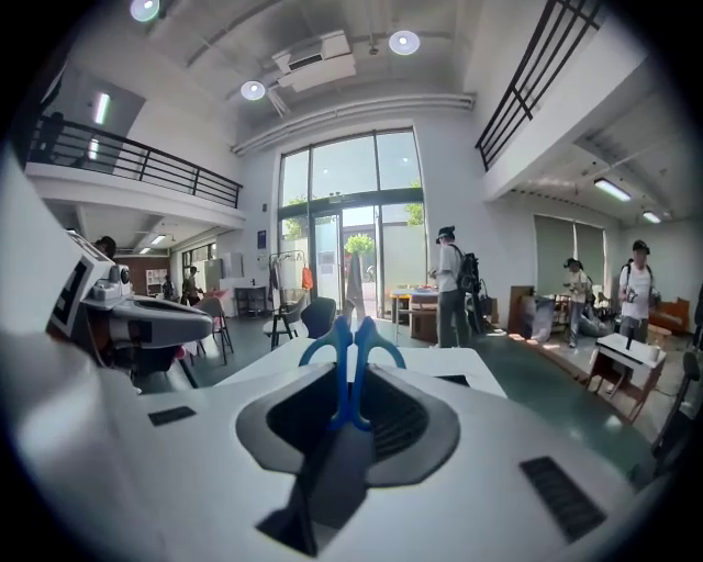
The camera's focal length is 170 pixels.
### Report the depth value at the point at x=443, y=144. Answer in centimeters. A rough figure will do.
Approximately 265 centimetres

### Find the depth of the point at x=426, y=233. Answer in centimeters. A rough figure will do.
Approximately 305 centimetres

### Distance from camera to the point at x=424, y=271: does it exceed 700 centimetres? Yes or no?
No

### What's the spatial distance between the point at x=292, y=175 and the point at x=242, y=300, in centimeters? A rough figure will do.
Approximately 369 centimetres

